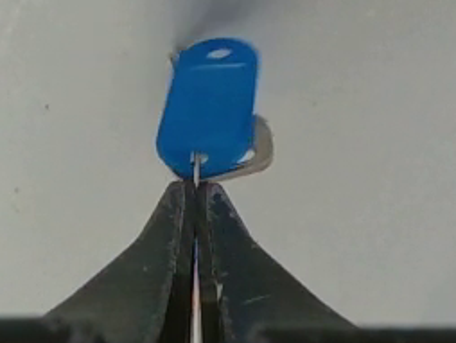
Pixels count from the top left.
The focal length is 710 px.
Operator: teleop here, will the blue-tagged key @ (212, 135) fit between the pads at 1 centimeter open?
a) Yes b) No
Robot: b
